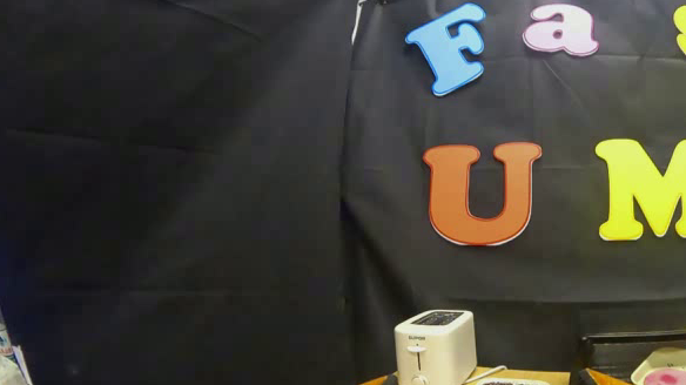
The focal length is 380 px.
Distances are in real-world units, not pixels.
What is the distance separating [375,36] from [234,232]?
80.8 cm

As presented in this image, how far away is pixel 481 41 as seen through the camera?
0.982 m

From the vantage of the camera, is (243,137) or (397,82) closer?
(243,137)

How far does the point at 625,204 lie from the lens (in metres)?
0.689

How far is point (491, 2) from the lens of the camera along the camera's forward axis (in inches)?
39.21

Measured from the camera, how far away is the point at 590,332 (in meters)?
0.390

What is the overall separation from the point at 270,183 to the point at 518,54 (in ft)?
2.528

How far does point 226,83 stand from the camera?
2.855 ft

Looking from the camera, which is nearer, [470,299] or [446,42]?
[470,299]

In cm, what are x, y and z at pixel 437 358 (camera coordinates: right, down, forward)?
(14.8, 33.3, 59.1)

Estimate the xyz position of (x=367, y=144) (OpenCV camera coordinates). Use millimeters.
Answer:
(63, -150, 1054)

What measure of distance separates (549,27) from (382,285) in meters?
0.979

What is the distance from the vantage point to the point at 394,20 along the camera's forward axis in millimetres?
1162

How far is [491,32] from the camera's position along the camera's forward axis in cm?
97.2

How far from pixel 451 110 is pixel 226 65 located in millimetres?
625

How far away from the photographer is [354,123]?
1.090 meters

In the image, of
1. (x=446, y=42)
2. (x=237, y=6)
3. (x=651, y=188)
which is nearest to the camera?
(x=651, y=188)

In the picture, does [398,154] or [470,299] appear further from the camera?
[398,154]

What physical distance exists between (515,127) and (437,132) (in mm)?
213

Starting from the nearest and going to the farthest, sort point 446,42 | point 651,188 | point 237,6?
point 651,188, point 237,6, point 446,42

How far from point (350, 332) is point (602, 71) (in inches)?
42.51

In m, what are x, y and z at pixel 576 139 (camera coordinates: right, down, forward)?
(0.561, -0.164, 0.789)

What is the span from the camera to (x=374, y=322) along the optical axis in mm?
993
